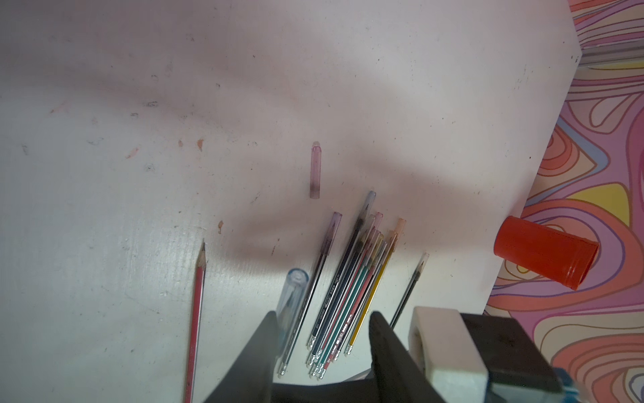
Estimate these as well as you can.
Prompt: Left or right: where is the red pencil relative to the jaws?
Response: left

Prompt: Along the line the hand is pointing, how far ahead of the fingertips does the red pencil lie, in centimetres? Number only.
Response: 7.9

